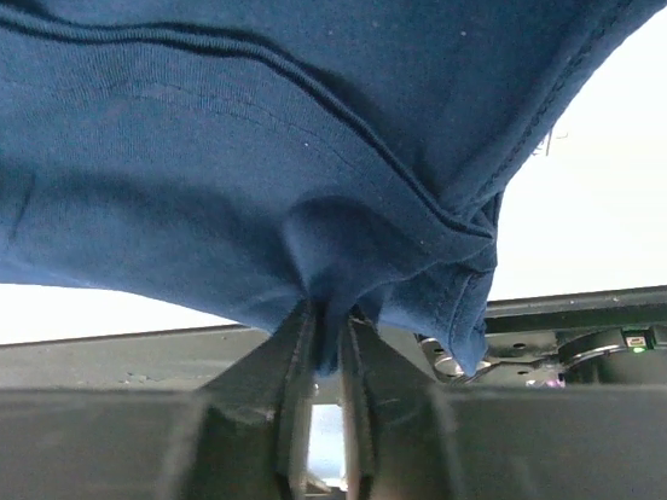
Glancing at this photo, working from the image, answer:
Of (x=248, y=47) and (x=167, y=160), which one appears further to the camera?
(x=167, y=160)

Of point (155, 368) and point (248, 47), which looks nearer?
point (248, 47)

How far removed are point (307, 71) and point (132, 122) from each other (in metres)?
0.051

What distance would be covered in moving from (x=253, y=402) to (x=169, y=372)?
29.9 centimetres

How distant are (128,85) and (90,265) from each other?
84mm

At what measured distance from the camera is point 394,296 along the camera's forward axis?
6.08 inches

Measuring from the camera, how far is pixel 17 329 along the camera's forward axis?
0.305 metres

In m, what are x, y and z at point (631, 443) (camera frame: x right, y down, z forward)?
(0.020, 0.013, 0.032)

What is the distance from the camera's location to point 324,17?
9.9 cm

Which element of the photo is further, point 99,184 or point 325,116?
point 99,184

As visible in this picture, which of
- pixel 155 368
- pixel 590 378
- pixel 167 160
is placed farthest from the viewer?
pixel 155 368

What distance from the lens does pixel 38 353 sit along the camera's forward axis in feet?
1.109

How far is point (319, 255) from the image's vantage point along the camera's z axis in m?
0.140

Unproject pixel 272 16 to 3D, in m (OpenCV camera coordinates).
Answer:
(-0.013, -0.050, 0.101)

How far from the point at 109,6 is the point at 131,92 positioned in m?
0.021

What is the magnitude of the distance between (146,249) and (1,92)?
0.207 ft

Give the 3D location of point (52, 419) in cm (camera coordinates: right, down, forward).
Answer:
(-1.9, 1.2, 3.3)

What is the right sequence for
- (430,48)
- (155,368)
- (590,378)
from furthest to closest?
(155,368) → (590,378) → (430,48)

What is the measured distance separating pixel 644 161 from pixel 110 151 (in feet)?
0.510

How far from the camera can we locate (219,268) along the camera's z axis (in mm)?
169

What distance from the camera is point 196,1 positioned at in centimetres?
10.1

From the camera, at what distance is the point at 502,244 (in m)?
0.178

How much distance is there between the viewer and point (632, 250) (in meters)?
0.174
